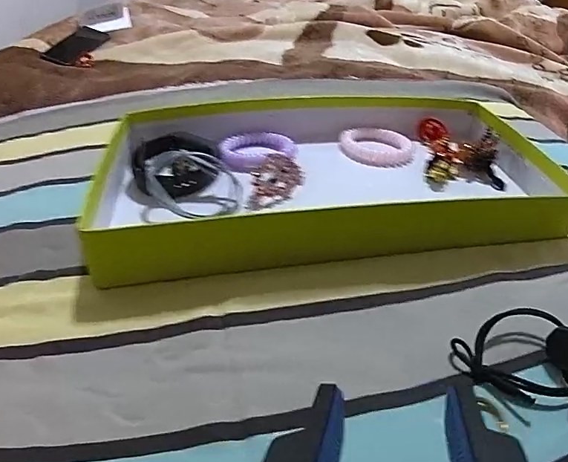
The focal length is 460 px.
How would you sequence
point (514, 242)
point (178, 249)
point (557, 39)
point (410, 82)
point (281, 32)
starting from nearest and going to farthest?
point (178, 249) < point (514, 242) < point (410, 82) < point (281, 32) < point (557, 39)

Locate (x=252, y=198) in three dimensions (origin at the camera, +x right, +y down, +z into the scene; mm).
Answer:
(-19, -19, 271)

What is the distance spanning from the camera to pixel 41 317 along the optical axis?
0.648 feet

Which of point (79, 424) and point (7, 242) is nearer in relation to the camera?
point (79, 424)

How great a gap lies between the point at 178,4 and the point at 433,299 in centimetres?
113.5

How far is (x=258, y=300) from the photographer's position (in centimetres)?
20.5

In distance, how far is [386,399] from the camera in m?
0.16

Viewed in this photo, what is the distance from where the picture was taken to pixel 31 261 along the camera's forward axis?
0.23 meters

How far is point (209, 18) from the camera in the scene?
998mm

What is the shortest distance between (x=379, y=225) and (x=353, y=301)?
0.129 ft

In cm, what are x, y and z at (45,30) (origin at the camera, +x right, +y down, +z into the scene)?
(-55.3, -44.6, 85.0)

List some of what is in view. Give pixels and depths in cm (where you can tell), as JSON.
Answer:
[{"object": "striped table", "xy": [28, 363], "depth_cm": 17.6}, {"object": "ring", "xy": [491, 412]}, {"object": "brown blanket", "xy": [399, 28]}]

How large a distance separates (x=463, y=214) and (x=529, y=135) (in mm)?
216

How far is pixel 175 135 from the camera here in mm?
307

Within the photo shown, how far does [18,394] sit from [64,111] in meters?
0.33

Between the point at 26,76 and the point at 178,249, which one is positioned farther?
the point at 26,76

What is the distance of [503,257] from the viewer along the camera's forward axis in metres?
0.23

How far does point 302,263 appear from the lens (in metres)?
0.22
